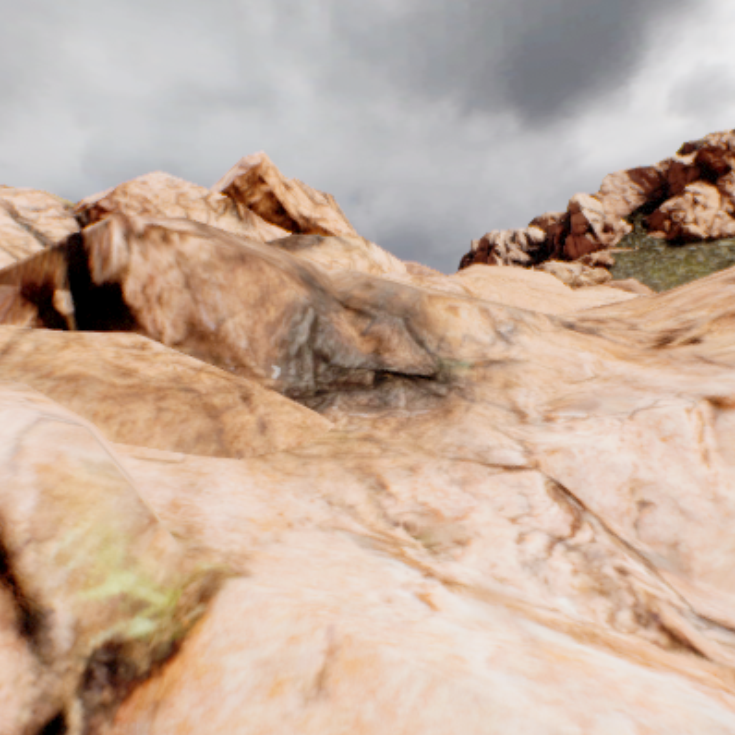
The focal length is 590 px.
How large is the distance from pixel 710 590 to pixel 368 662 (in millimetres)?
4661

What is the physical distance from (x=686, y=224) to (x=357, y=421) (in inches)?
3132

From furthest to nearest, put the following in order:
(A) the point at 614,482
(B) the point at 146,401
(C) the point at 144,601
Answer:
(B) the point at 146,401, (A) the point at 614,482, (C) the point at 144,601

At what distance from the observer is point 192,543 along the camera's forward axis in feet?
19.1

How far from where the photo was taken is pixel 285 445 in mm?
9124

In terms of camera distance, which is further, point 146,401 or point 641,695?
point 146,401

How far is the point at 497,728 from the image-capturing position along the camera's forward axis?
3.32m

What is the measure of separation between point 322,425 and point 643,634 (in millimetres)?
5723

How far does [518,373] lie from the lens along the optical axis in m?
11.6

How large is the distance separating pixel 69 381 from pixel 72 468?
12.4ft

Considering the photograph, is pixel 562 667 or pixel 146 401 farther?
pixel 146 401

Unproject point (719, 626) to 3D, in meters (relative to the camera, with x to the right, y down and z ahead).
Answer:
(3.52, 2.60, 5.39)

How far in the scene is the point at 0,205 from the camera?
2245 cm

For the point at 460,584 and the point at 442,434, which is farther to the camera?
the point at 442,434

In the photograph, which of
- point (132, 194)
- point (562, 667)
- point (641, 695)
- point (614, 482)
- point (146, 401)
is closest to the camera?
point (641, 695)

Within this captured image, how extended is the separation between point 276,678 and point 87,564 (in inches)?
78.0

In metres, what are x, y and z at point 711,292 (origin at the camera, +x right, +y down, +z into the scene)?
(9.18, -1.94, 15.17)

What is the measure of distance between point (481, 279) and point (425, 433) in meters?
20.0

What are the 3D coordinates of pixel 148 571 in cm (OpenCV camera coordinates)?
(-190, 182, 524)

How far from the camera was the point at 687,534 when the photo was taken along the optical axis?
715cm

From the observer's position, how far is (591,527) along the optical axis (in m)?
6.69

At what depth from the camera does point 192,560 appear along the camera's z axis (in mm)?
5487

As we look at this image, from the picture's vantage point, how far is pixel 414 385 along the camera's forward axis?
34.7 ft
